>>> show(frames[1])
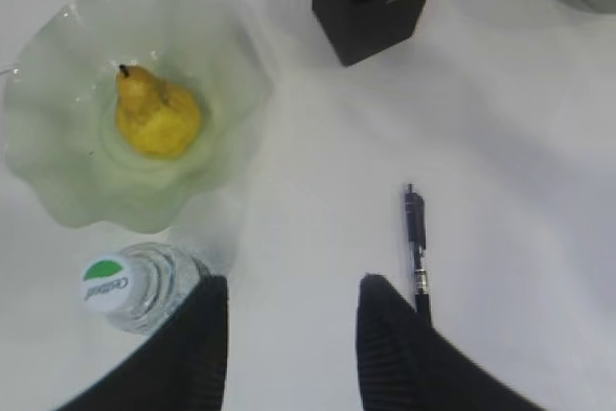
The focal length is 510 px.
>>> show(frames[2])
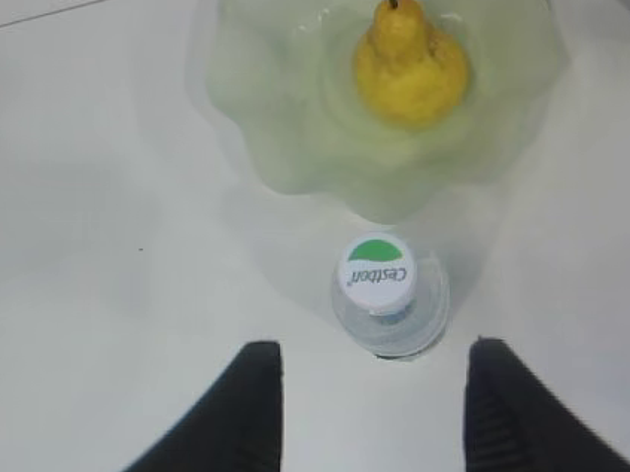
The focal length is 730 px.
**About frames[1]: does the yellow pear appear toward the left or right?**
left

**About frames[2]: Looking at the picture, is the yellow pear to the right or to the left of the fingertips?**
right

